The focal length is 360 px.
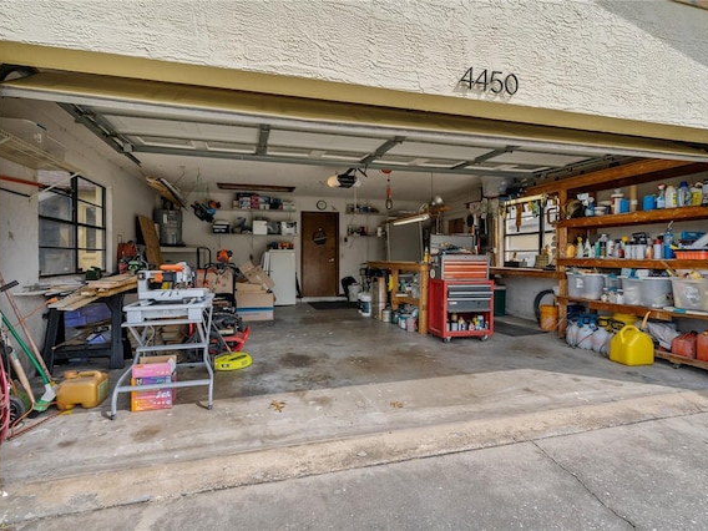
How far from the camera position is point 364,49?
1.95m

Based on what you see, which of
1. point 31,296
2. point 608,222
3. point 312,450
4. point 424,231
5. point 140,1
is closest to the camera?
point 140,1

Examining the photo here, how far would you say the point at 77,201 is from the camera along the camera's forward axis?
4.47m

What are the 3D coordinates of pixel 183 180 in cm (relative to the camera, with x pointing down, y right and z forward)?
(-159, -318, 672)

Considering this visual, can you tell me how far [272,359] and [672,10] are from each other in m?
4.48

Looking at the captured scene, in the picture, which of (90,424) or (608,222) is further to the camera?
(608,222)

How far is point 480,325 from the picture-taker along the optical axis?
194 inches

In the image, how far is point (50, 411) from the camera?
268cm

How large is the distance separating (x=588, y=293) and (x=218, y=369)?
15.3ft

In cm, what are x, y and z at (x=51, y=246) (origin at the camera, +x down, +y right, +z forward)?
(-21, -330, 393)

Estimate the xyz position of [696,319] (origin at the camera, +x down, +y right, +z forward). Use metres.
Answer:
(0.61, 3.82, 3.99)

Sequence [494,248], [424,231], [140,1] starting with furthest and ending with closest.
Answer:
[424,231] → [494,248] → [140,1]

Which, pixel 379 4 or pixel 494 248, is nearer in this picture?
pixel 379 4

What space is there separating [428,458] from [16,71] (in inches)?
123

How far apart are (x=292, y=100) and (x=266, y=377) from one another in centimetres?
243

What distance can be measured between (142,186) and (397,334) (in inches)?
209

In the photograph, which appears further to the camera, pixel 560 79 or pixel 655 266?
pixel 655 266

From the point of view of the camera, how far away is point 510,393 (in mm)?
3042

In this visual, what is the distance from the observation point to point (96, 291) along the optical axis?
136 inches

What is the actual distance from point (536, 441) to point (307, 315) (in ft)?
16.5

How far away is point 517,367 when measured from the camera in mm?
3751

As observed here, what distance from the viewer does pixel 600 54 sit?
233cm

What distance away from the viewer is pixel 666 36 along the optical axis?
8.09 feet
